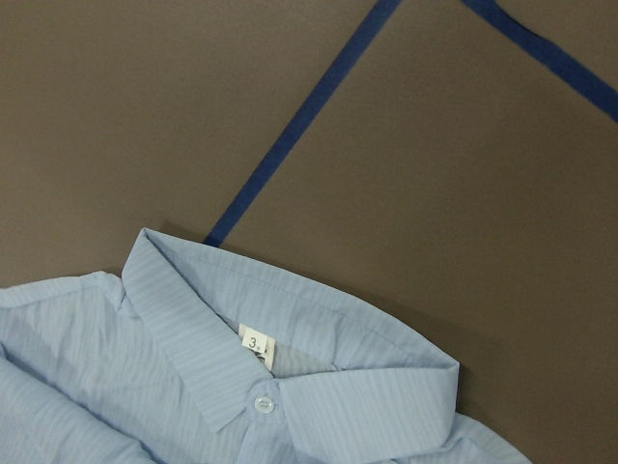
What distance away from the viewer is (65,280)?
0.310 metres

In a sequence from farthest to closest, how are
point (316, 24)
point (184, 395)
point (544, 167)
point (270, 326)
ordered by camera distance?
point (184, 395) → point (270, 326) → point (316, 24) → point (544, 167)

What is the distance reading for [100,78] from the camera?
0.277 meters

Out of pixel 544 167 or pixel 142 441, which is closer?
pixel 544 167

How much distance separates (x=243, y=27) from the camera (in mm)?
246

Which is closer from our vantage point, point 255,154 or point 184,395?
point 255,154

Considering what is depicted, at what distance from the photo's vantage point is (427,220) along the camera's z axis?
233mm

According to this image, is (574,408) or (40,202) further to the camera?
(40,202)

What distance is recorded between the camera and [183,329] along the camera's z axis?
0.279 meters

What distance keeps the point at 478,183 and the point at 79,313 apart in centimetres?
27.1

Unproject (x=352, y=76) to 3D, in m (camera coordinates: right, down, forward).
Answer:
(0.022, -0.080, 0.234)

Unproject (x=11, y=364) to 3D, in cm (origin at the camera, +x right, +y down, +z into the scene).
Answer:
(-22.3, 10.0, 33.1)

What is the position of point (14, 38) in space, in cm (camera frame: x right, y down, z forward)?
(-19.7, -12.8, 29.5)

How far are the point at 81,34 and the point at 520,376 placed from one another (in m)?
0.322

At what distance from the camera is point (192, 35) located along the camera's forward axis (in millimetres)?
255

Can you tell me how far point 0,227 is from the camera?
1.062 ft

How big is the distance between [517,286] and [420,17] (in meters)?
0.142

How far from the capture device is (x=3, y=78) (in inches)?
11.91

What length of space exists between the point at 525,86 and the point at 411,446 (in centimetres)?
19.4

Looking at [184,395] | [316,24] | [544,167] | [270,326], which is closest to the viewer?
[544,167]

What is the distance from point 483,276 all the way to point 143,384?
226 mm

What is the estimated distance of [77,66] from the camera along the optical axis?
281 millimetres

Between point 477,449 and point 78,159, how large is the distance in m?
0.295
